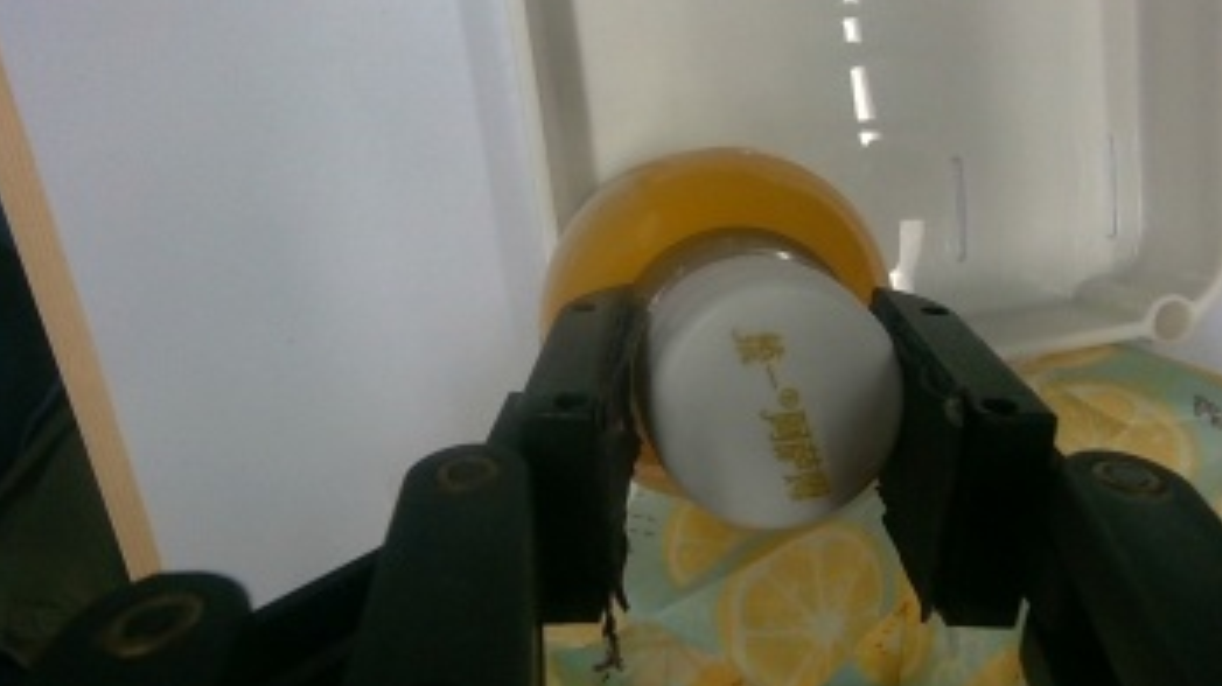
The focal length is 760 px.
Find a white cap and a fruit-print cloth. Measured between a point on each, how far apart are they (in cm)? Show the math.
White cap: at (772, 365), depth ≈ 8.9 cm
Fruit-print cloth: at (775, 642), depth ≈ 17.9 cm
Offset in the image plane ≈ 7.2 cm
Depth offset = 17.9 − 8.9 = 9.0 cm
Straight-line distance = √(offset in the image plane² + depth offset²) = √(7.2² + 9.0²) = 11.5 cm
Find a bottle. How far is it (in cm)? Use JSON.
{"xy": [733, 239], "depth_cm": 12.6}
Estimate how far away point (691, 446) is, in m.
0.090
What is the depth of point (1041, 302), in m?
0.260
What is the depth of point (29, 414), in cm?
30.7
